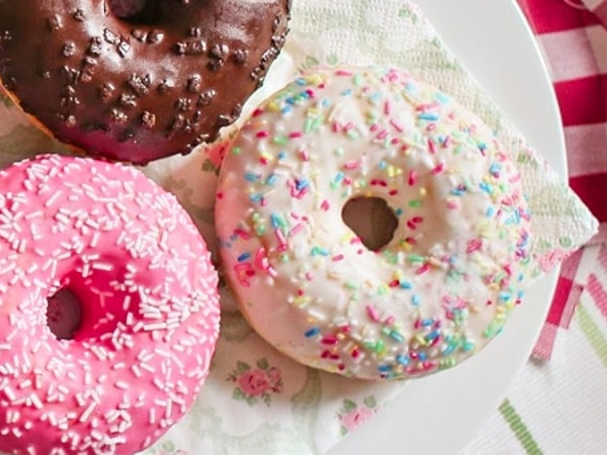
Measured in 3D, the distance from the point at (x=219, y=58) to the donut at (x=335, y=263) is 2.6 inches.
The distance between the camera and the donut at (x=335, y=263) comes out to 19.0 inches.
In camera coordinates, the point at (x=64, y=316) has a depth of 19.6 inches.
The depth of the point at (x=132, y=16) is 19.6 inches.
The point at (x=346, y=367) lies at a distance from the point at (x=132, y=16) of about 4.6 inches.
